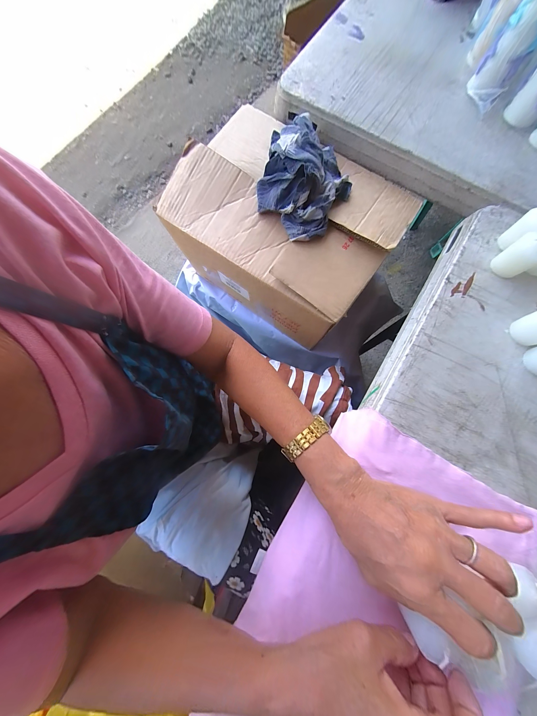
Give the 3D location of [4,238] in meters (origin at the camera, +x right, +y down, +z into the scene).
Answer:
(-0.137, -0.062, 0.121)

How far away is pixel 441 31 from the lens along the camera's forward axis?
1.438 feet

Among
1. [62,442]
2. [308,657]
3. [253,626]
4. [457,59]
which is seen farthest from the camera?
[457,59]

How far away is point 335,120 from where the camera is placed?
0.389 m

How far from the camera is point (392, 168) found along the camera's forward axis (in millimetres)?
389

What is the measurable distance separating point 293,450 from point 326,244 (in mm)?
316

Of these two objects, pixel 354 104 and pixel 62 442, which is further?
pixel 354 104

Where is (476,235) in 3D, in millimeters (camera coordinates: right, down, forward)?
(290, -171, 325)

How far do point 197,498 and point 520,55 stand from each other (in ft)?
2.747

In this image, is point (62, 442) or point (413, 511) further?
point (413, 511)

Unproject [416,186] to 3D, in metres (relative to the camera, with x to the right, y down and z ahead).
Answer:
(0.246, -0.286, 0.389)

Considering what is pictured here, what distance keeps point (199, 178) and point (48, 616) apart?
1.771 ft

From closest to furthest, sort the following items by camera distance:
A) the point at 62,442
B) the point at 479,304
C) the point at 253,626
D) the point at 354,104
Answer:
the point at 62,442 → the point at 253,626 → the point at 479,304 → the point at 354,104

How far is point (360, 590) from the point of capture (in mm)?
223

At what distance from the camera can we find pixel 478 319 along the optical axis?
0.295 metres

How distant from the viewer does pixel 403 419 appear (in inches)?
10.50

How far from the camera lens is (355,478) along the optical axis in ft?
0.699

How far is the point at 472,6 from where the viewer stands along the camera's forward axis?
45.9cm

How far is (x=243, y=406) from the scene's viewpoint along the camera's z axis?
27.2 cm

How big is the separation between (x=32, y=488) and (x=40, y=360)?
77 millimetres

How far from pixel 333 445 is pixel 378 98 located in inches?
21.80

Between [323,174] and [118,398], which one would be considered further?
[323,174]

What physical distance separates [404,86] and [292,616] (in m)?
0.744
